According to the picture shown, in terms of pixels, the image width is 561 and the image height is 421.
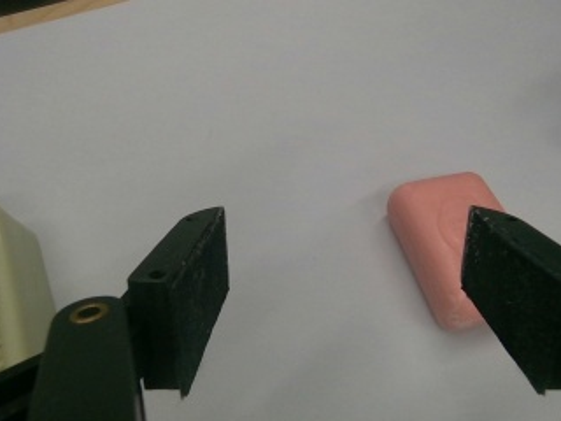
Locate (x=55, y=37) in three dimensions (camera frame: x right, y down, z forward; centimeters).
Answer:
(-18.3, -14.1, 32.0)

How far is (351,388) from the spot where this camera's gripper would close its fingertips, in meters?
0.089

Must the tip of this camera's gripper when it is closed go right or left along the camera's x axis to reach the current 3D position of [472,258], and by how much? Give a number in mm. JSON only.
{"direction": "right", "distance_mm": 32}

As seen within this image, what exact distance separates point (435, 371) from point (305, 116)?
17.7 centimetres

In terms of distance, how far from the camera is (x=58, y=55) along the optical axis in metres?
0.306

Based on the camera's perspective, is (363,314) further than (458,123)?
No

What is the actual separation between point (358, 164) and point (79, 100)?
0.200 metres

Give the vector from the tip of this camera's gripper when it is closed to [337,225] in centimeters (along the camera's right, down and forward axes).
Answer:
(1.5, 0.1, 10.1)

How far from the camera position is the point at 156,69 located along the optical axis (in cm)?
29.6

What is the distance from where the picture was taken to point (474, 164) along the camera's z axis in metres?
0.239

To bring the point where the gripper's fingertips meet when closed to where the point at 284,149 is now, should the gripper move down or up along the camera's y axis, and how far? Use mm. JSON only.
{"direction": "up", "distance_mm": 47}

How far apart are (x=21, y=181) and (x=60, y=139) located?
0.119 ft

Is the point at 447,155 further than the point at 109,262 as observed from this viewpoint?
Yes

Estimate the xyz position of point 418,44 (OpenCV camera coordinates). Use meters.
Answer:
(0.118, -0.142, 0.317)

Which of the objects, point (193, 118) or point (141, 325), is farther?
point (193, 118)

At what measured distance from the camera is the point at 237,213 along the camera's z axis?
0.721 ft

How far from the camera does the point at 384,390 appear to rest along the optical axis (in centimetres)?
16.4

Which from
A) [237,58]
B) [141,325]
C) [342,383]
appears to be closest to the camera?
[141,325]

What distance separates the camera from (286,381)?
168mm

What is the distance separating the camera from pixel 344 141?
252 millimetres

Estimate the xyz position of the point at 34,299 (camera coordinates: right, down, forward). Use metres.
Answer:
(-0.107, 0.039, 0.172)

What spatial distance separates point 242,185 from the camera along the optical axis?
0.759 feet

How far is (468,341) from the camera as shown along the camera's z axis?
175 mm

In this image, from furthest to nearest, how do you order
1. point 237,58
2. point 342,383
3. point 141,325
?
1. point 237,58
2. point 342,383
3. point 141,325

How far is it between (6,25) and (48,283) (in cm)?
27.9
